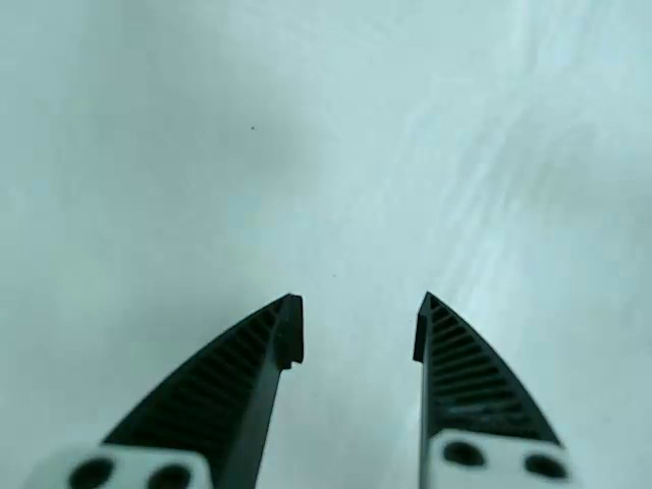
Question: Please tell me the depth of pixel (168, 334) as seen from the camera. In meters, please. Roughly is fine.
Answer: approximately 0.23 meters

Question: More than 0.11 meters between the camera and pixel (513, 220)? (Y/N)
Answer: Y

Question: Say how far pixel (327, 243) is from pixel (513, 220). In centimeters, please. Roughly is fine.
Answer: approximately 8 centimeters

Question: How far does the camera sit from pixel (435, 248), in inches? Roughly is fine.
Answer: approximately 8 inches

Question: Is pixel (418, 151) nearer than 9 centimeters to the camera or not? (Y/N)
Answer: N

